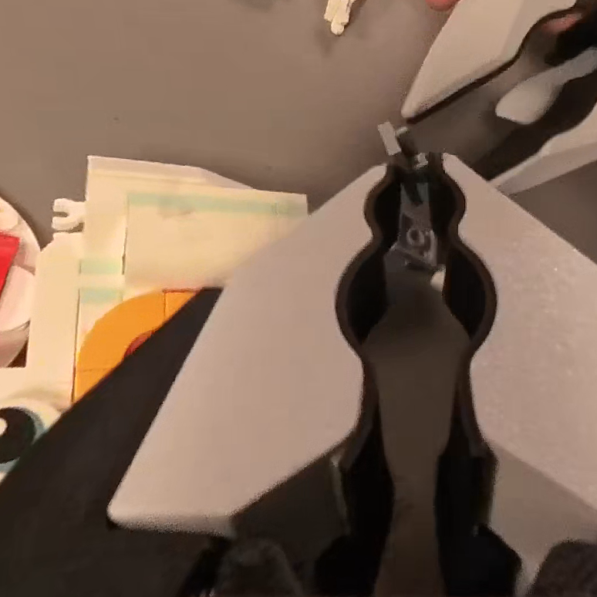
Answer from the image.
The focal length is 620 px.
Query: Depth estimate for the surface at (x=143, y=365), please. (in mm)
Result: 88 millimetres.
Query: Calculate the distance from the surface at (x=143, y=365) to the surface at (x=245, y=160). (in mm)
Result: 119 millimetres.
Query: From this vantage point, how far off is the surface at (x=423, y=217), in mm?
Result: 164 millimetres.
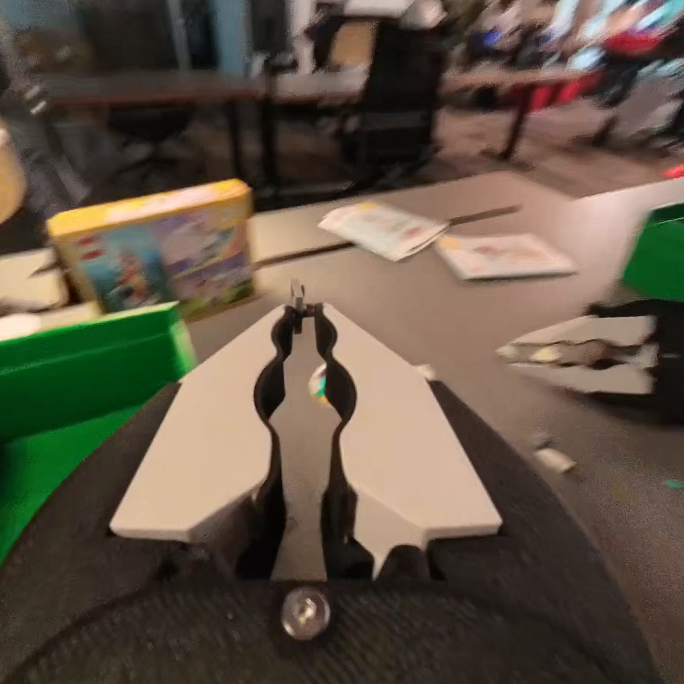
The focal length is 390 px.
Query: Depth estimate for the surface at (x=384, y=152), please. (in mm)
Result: 2266 millimetres.
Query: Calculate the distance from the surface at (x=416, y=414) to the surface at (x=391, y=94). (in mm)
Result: 2383 millimetres.
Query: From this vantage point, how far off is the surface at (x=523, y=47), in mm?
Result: 3019 millimetres.
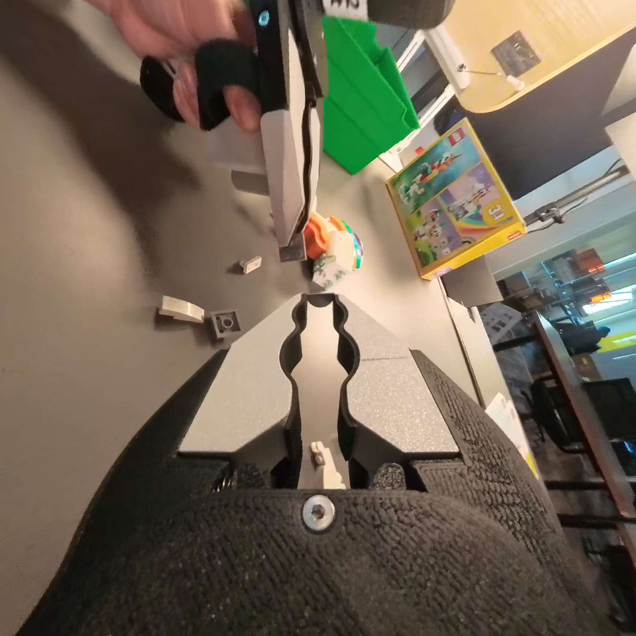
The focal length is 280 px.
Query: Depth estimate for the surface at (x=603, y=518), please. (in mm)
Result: 1401 millimetres.
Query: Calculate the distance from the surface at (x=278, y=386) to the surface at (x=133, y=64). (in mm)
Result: 271 millimetres.
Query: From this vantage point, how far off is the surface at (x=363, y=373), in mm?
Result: 85 millimetres.
